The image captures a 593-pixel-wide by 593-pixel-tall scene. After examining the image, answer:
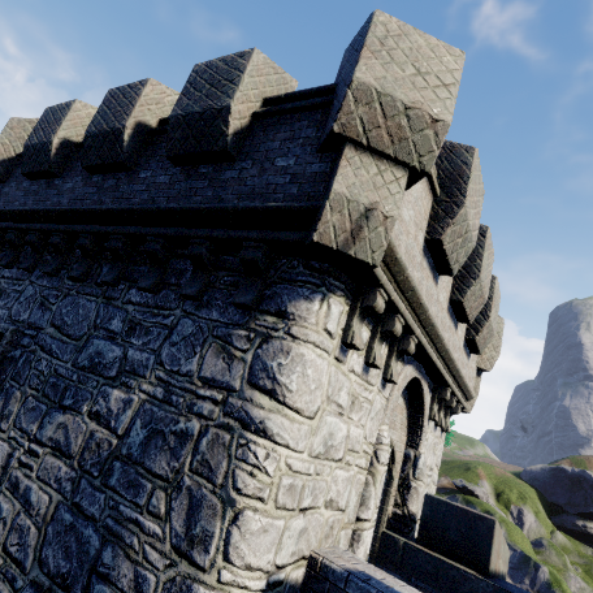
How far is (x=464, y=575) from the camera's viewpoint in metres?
8.03

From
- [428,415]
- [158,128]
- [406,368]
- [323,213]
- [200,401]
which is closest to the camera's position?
[323,213]

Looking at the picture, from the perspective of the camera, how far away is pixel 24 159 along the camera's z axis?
907 centimetres

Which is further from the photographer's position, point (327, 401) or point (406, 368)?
point (406, 368)

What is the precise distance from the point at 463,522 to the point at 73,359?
25.9 ft

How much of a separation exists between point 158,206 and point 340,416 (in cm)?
426

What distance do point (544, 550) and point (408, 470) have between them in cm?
5986

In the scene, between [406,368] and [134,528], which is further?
[406,368]

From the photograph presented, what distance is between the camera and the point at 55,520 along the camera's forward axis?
5595 millimetres

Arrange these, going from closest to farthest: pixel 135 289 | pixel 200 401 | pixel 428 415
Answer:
pixel 200 401, pixel 135 289, pixel 428 415

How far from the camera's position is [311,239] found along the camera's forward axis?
194 inches

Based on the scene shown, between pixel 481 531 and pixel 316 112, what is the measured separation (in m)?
8.06

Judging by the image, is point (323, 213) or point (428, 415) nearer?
point (323, 213)

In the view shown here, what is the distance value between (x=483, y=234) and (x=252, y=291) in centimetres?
596

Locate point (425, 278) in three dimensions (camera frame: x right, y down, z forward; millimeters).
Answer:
(2139, -320, 7200)

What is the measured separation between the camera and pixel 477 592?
783cm

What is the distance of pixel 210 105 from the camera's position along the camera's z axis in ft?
20.1

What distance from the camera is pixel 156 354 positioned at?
5.99 meters

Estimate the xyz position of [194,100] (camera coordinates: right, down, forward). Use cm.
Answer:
(-164, -316, 641)

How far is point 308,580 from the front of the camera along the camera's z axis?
18.0ft

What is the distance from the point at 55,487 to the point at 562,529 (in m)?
77.3

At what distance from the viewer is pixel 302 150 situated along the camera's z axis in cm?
563

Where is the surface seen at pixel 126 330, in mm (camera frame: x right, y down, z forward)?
(-2724, 538, 6470)
